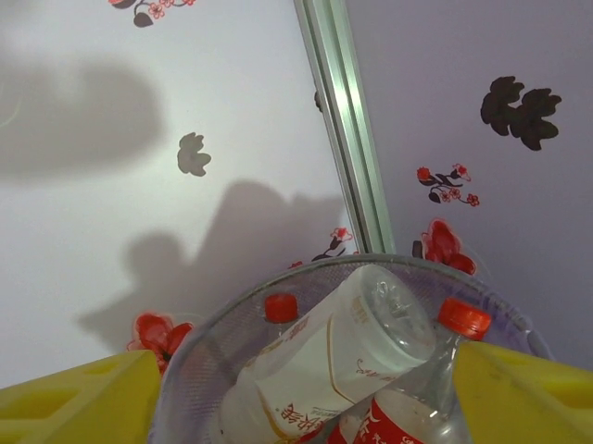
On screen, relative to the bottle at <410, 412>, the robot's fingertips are higher.
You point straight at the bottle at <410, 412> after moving 2.7 inches to the right and 5.2 inches down.
